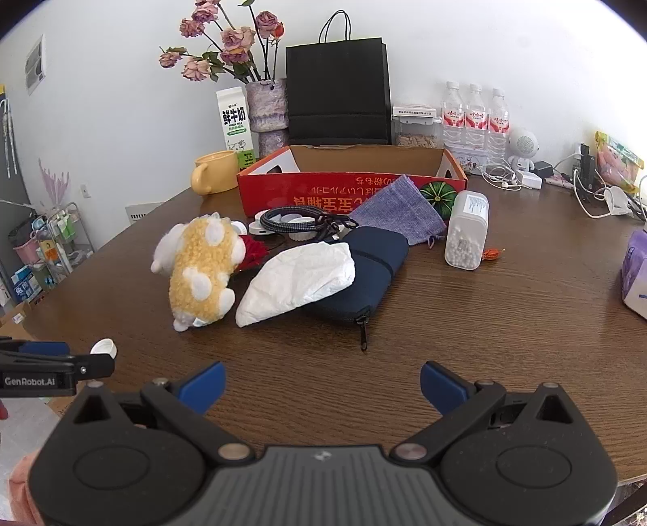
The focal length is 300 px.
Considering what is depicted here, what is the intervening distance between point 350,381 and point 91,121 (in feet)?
5.365

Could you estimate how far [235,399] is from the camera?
0.658 feet

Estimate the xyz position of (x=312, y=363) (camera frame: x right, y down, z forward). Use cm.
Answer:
(-0.9, 5.4, 22.4)

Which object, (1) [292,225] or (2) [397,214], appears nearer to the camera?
(1) [292,225]

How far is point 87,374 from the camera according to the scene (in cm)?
15.2

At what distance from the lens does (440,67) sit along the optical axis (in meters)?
0.572

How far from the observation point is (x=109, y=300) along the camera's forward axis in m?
0.312

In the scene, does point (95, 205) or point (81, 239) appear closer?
point (95, 205)

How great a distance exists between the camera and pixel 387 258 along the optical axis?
0.282 meters

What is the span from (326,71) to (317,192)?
0.438 m

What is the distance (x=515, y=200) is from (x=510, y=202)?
25 mm

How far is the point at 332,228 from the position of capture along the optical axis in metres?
0.357

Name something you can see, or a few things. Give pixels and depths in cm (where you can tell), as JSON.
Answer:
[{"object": "purple cloth bag", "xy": [398, 211], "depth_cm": 36.9}, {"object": "dark blue zip pouch", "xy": [372, 263], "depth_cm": 27.3}, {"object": "open red cardboard box", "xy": [347, 192], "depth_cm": 39.2}, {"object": "cap", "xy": [104, 349]}, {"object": "crumpled white bag", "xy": [299, 279], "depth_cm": 24.9}]

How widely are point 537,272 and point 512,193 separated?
0.316 metres

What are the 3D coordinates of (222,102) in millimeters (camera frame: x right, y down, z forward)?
(-265, -493, 633)

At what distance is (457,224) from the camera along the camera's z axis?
28.1 centimetres

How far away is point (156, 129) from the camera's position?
918mm

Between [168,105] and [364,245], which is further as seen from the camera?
[168,105]
